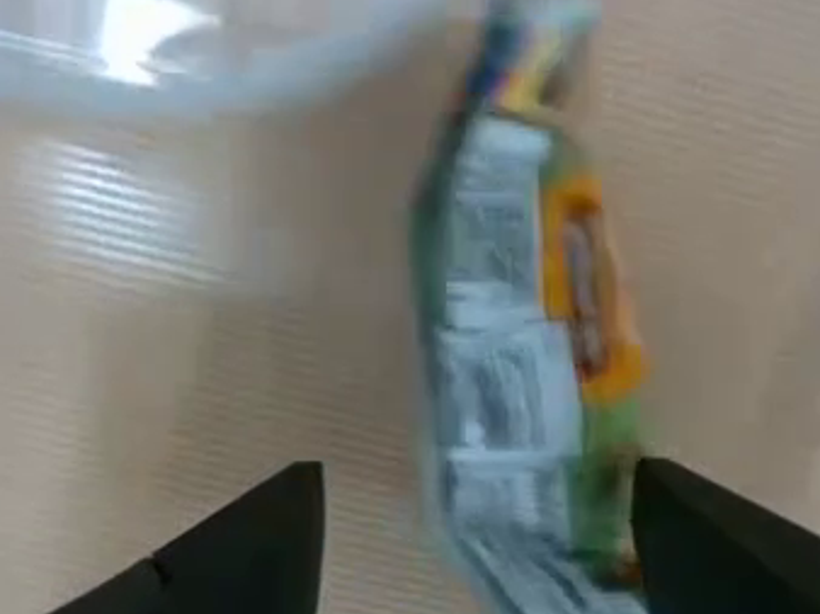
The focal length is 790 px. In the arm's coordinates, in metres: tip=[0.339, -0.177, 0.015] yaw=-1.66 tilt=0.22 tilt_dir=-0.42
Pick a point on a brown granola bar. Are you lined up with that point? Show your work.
Brown granola bar: pixel (527, 404)
Spot straight below the gripper: (486, 498)
Offset right in the image ≈ 0.006 m
Offset up in the image ≈ 0.014 m
Image right, in the arm's axes = (cos(yaw), sin(yaw)) = (cos(-1.66), sin(-1.66)) = (-0.089, -0.996)
Image up, in the arm's axes = (-sin(yaw), cos(yaw)) = (0.996, -0.089)
Move = offset right × image right + offset up × image up = 0.006 × (-0.089, -0.996) + 0.014 × (0.996, -0.089) = (0.013, -0.007) m
New position = tip + move = (0.339, -0.177) + (0.013, -0.007) = (0.352, -0.184) m
Length of the move = √(0.013² + (-0.007)²) = 0.015 m
Lined up (within 0.02 m)? 0.015 < 0.02, so yes
